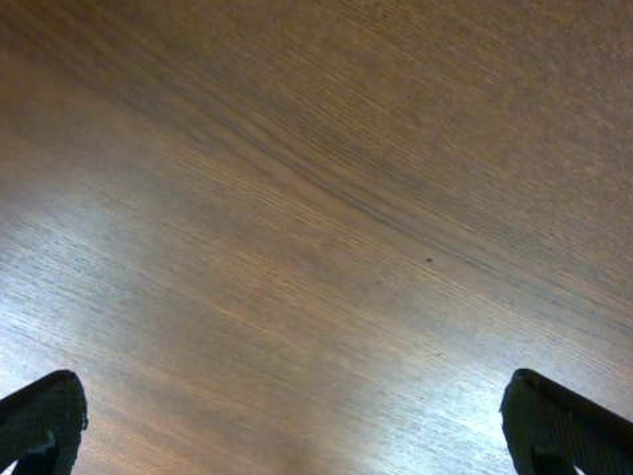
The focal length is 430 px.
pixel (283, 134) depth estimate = 258 millimetres.
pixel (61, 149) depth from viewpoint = 269 millimetres.
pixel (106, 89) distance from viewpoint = 255 millimetres.
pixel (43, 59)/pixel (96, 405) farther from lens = Pixel (96, 405).
